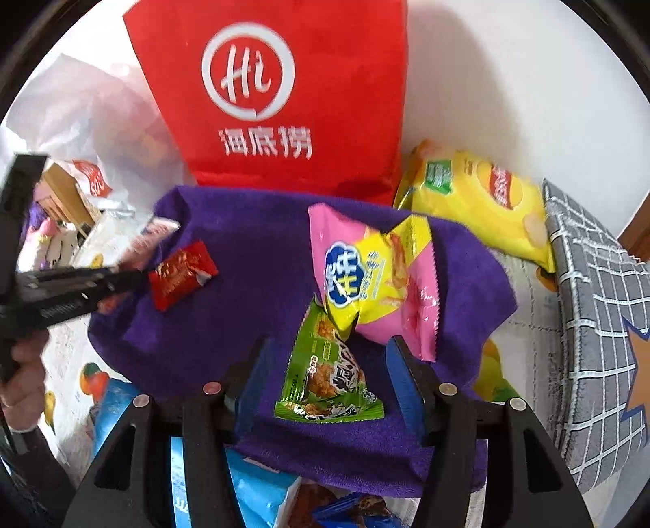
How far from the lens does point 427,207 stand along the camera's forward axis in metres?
0.203

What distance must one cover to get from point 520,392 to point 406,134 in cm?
29.0

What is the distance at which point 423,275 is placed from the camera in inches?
6.69

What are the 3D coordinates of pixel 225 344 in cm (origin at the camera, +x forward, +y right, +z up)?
(18.6, -8.5, -5.5)

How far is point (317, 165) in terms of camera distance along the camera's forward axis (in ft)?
0.623

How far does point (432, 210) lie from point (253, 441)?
0.743 ft

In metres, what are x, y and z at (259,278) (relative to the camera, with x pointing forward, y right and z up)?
(0.216, -0.062, -0.002)

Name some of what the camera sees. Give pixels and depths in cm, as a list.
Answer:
- pink-and-yellow chip bag (373, 280): 14.2 cm
- green snack pack (326, 378): 12.1 cm

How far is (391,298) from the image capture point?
0.462 ft

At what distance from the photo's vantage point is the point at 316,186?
211mm

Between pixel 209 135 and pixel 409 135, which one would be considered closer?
pixel 209 135

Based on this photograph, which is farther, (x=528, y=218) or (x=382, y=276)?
(x=528, y=218)

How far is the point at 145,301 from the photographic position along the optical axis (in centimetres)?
21.3

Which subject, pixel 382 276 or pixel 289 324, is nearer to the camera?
pixel 382 276

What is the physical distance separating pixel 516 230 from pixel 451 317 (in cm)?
12.1

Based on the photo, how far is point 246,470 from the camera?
0.099 meters

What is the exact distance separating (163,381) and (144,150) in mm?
258

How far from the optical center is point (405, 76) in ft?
0.370
